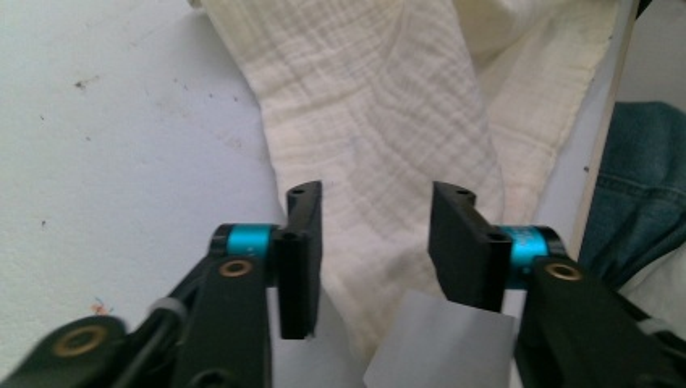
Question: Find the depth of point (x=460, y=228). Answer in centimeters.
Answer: 8.5 cm

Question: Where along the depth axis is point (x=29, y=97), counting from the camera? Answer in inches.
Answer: 7.5 in

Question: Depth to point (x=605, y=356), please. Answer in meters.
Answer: 0.050 m

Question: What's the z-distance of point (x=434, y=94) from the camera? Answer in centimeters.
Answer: 15.2 cm

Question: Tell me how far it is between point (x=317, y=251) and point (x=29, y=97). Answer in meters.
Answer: 0.204 m

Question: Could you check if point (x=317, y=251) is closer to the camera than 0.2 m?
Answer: yes

